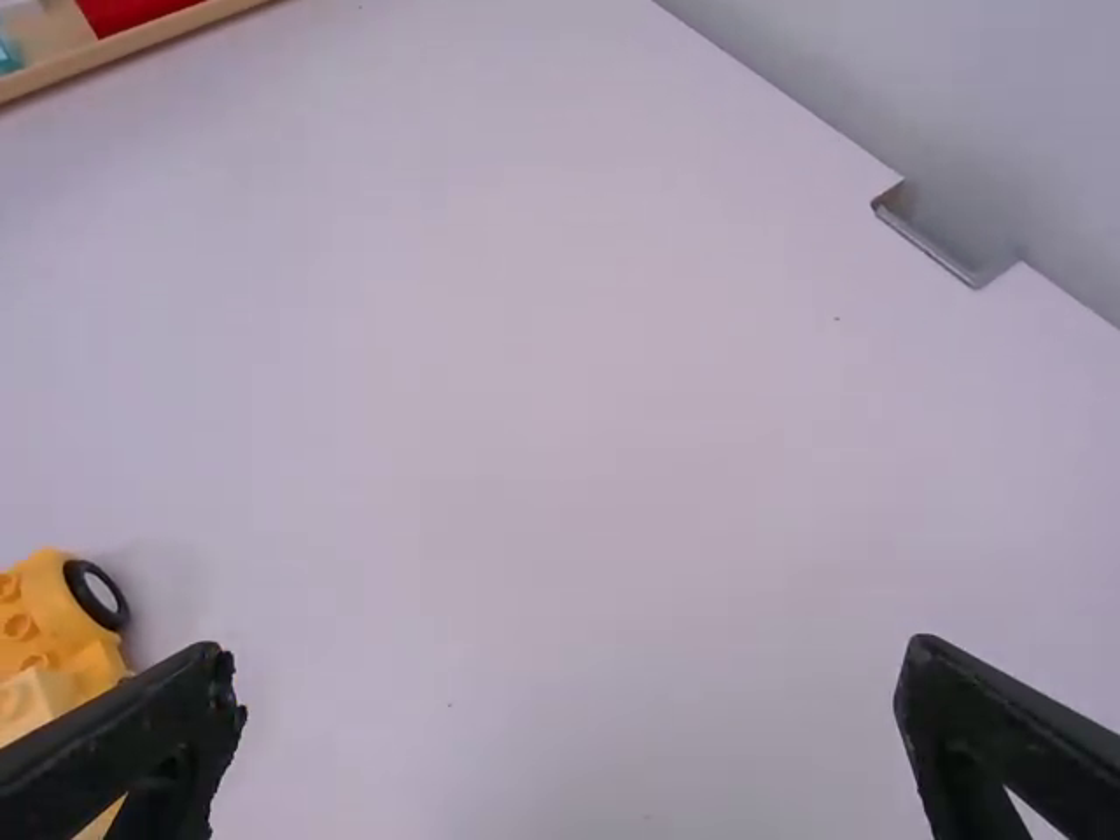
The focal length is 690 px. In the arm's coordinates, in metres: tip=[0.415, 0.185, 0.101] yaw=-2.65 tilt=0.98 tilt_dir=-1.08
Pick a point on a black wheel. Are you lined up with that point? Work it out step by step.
Black wheel: at (95, 590)
Where the gripper would land, going straight down: (573, 761)
Error right in the image ≈ -0.160 m
Error up in the image ≈ 0.051 m
Image right, in the arm's axes = (cos(yaw), sin(yaw)) = (cos(-2.65), sin(-2.65)) = (-0.882, -0.472)
Image up, in the arm's axes = (-sin(yaw), cos(yaw)) = (0.472, -0.882)
Move = error right · image right + error up · image up = -0.160 · (-0.882, -0.472) + 0.051 · (0.472, -0.882) = (0.165, 0.031) m
Target = tip + move = (0.415, 0.185) + (0.165, 0.031) = (0.580, 0.216) m
Distance to move = √(0.165² + 0.031²) = 0.168 m
Lined up (within 0.02 m)? 0.168 ≥ 0.02, so no
